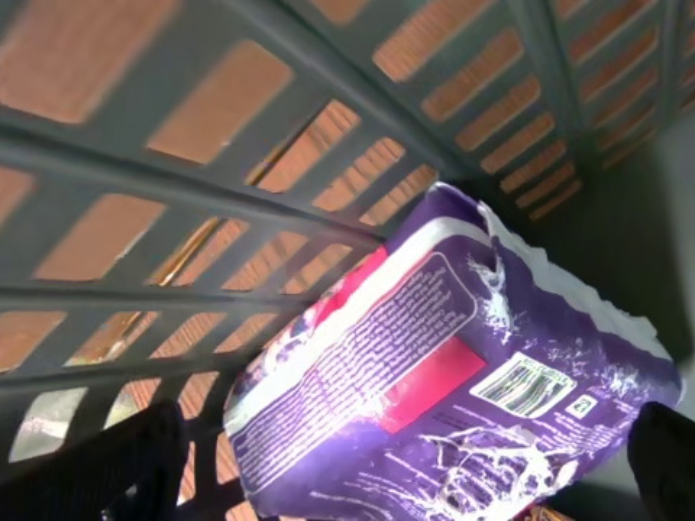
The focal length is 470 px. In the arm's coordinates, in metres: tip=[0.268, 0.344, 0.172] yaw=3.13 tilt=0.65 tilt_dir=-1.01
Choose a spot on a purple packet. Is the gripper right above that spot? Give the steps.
Purple packet: pixel (432, 377)
Going straight down, the gripper lands at: (460, 390)
Offset right in the picture ≈ -0.007 m
Offset up in the picture ≈ 0.004 m
Picture right, in the arm's axes = (cos(yaw), sin(yaw)) = (cos(3.13), sin(3.13)) = (-1.000, 0.012)
Picture up, in the arm's axes = (-sin(yaw), cos(yaw)) = (-0.012, -1.000)
Move = offset right × picture right + offset up × picture up = -0.007 × (-1.000, 0.012) + 0.004 × (-0.012, -1.000) = (0.007, -0.004) m
Goal = tip + move = (0.268, 0.344) + (0.007, -0.004) = (0.275, 0.340) m
Length of the move = √(0.007² + (-0.004)²) = 0.008 m
Lined up (within 0.02 m)? 0.008 < 0.02, so yes
